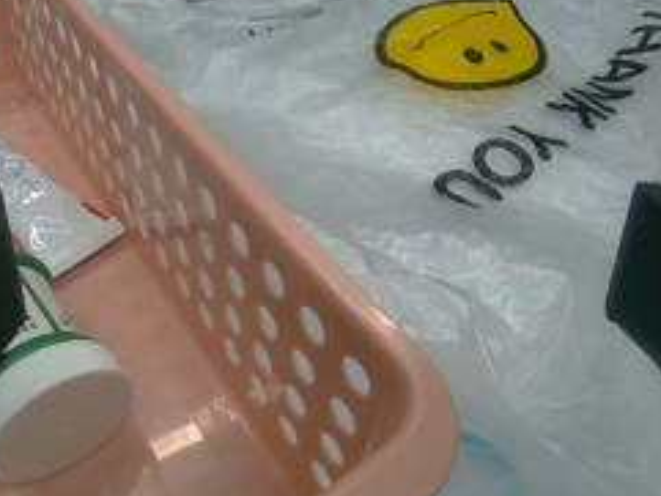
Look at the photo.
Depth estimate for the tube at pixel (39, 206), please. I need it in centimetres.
21.7 cm

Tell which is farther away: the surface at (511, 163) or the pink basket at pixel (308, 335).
The surface at (511, 163)

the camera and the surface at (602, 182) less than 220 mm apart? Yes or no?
No

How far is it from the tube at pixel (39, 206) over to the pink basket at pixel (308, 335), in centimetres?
13.9 cm

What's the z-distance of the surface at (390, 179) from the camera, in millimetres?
272 mm

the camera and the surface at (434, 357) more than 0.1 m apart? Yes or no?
Yes

